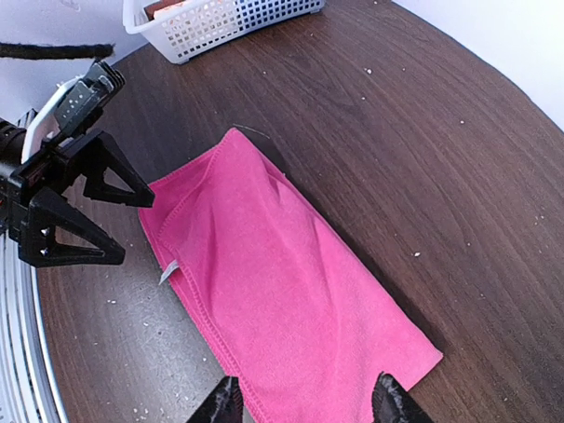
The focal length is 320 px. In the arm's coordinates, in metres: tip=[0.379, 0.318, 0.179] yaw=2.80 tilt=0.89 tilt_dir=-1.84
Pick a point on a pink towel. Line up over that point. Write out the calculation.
Pink towel: pixel (294, 319)
Going straight down, the gripper lands at: (325, 380)
Offset right in the picture ~ -0.023 m
Offset up in the picture ~ 0.051 m
Picture right, in the arm's axes = (cos(yaw), sin(yaw)) = (cos(2.80), sin(2.80)) = (-0.942, 0.335)
Picture up, in the arm's axes = (-sin(yaw), cos(yaw)) = (-0.335, -0.942)
Move = offset right * picture right + offset up * picture up = -0.023 * (-0.942, 0.335) + 0.051 * (-0.335, -0.942) = (0.005, -0.056) m
Target = tip + move = (0.379, 0.318) + (0.005, -0.056) = (0.384, 0.262) m
Length of the move = sqrt(0.005**2 + (-0.056)**2) = 0.056 m
Lined up before the move (within 0.02 m)? 0.056 >= 0.02, so no
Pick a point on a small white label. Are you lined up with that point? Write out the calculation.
Small white label: pixel (172, 267)
Going straight down, the gripper lands at: (325, 380)
Offset right in the picture ~ -0.140 m
Offset up in the picture ~ 0.099 m
Picture right, in the arm's axes = (cos(yaw), sin(yaw)) = (cos(2.80), sin(2.80)) = (-0.942, 0.335)
Picture up, in the arm's axes = (-sin(yaw), cos(yaw)) = (-0.335, -0.942)
Move = offset right * picture right + offset up * picture up = -0.140 * (-0.942, 0.335) + 0.099 * (-0.335, -0.942) = (0.099, -0.140) m
Target = tip + move = (0.379, 0.318) + (0.099, -0.140) = (0.478, 0.178) m
Length of the move = sqrt(0.099**2 + (-0.140)**2) = 0.171 m
Lined up (within 0.02 m)? 0.171 >= 0.02, so no
